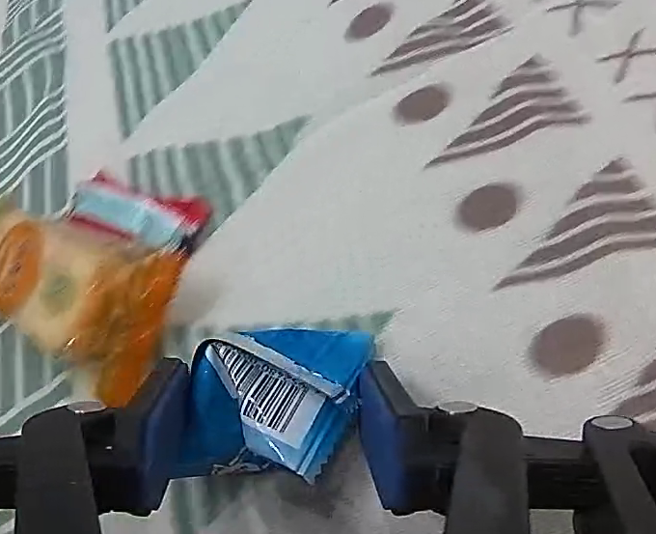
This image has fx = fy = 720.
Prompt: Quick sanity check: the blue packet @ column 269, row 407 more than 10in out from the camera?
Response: no

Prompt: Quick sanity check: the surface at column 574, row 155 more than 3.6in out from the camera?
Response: yes

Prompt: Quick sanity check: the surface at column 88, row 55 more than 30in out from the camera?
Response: no

